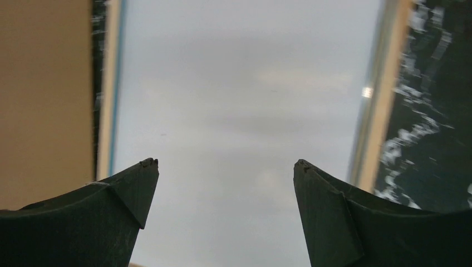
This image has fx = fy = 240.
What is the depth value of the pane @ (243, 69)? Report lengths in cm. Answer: 28.7 centimetres.
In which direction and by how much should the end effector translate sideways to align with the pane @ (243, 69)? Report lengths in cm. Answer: Right by 1.8 centimetres.
